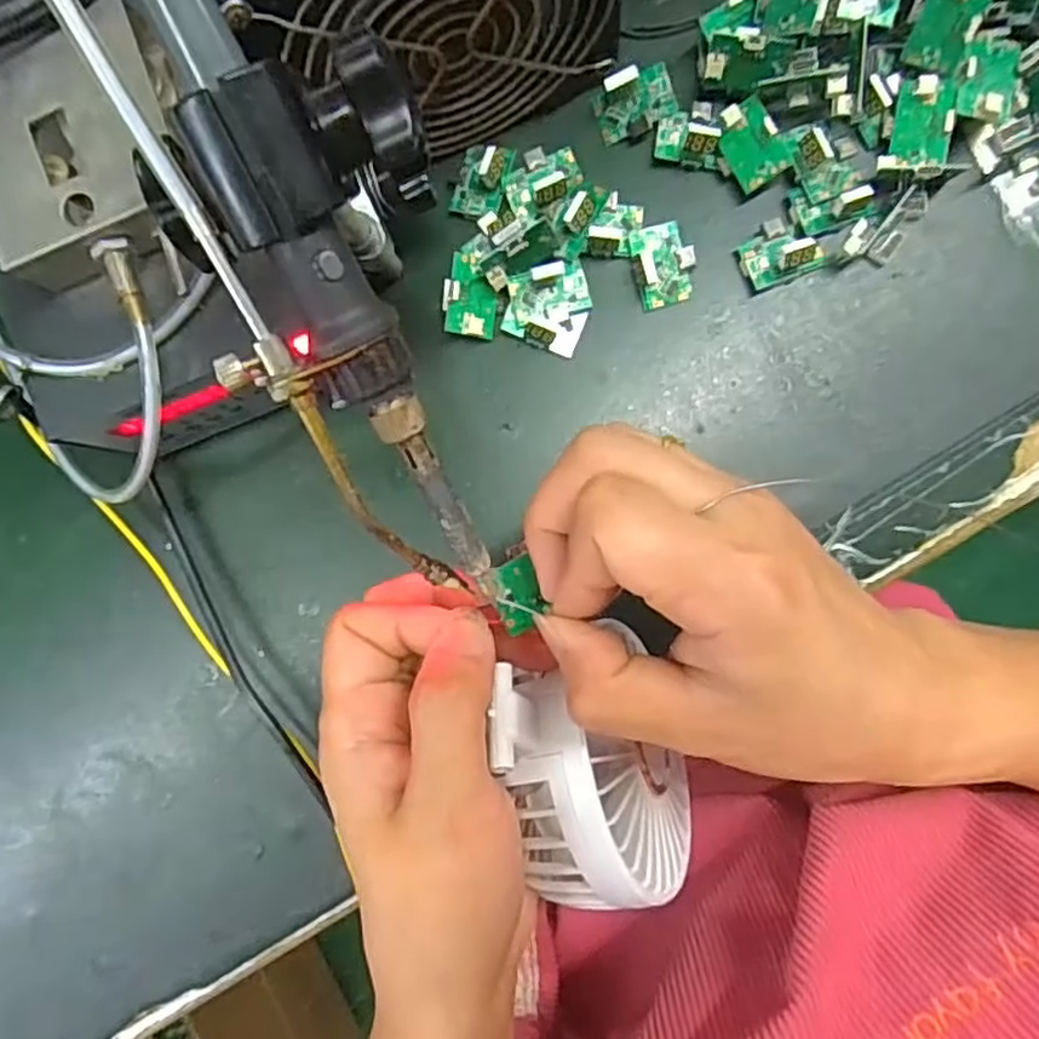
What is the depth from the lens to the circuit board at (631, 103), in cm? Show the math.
Edge pixels: (594, 115), (673, 90)
True size parallel to the image plane: about 3.2 cm
Size in the image = sqrt((673 - 594)^2 + (115 - 90)^2) = 83 px
Focal length: about 770 px
Distance = focal length * true size / size in the image = 770 * 3.2 / 83 = 29.7 cm
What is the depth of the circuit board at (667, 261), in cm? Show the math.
Edge pixels: (662, 223), (662, 309)
True size parallel to the image plane: about 3.4 cm
Size in the image = 309 - 223 = 86 px
Distance = focal length * true size / size in the image = 770 * 3.4 / 86 = 30.4 cm
